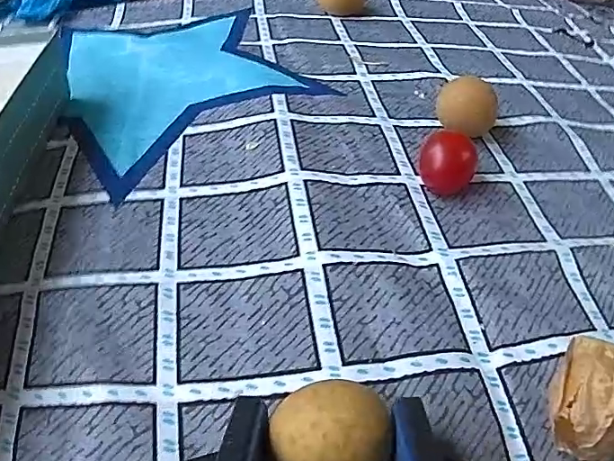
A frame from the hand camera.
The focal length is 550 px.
1. Someone ordered these by distance from the lens, farthest first: the round tan fruit at x=332, y=428, then the cherry tomato at x=447, y=156. Is that correct or wrong?
1) correct
2) wrong
2
2. If a laser pointer held at the round tan fruit at x=332, y=428 put its dot on the cherry tomato at x=447, y=156, in which direction across the image was it shining, right or left?
1) right
2) left
1
3. Which edge of the photo, right or left, is the cherry tomato at x=447, y=156 nearer to?
1) right
2) left
1
